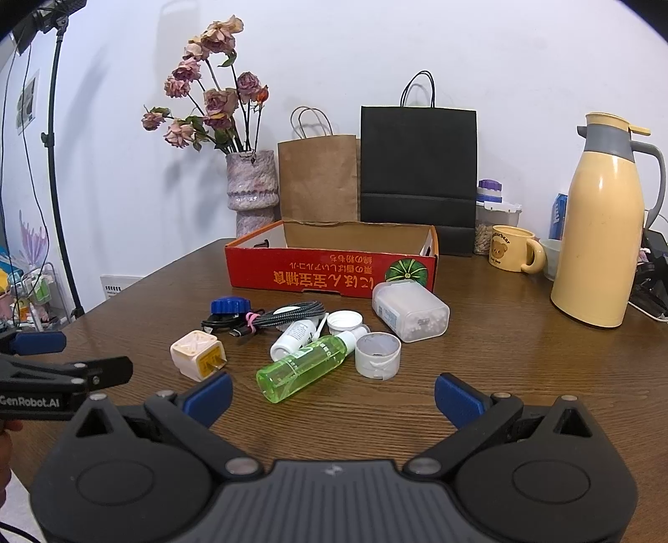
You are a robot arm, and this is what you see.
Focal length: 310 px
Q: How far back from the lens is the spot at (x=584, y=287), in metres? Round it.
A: Roughly 0.34 m
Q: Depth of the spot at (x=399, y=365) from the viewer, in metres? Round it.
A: Roughly 0.29 m
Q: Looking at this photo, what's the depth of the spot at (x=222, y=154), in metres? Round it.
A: Roughly 0.80 m
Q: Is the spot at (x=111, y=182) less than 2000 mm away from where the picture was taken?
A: Yes
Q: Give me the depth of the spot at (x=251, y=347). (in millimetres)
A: Roughly 341 mm
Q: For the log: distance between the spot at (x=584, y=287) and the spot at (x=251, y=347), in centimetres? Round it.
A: Roughly 46 cm
